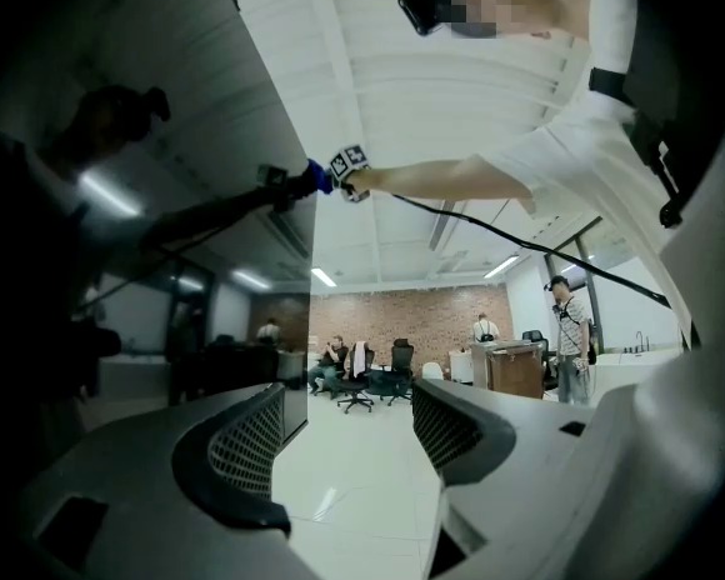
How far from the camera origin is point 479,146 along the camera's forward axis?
56.38 inches

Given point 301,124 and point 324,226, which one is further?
point 324,226

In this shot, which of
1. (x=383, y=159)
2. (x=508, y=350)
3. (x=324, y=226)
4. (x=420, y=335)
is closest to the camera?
(x=508, y=350)

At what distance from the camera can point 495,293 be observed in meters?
4.315

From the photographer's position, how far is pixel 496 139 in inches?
51.59

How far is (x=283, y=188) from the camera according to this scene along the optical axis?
352 millimetres

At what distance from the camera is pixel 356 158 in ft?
1.342

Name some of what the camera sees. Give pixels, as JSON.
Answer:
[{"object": "screen", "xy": [115, 221]}]

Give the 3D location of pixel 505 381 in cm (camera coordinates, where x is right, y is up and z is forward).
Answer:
(108.0, -68.9, 115.4)

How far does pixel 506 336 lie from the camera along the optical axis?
397.0 cm

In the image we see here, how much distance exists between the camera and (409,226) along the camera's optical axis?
286.0 centimetres

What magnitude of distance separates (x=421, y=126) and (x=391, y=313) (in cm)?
370.2

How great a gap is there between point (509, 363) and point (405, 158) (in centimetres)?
203.5

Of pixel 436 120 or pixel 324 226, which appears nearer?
pixel 436 120

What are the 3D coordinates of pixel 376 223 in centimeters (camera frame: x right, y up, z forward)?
(22.1, 100.9, 274.9)

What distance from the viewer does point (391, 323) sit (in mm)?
4369

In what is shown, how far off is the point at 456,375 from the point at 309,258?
4.243 metres

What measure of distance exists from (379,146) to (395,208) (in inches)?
38.00
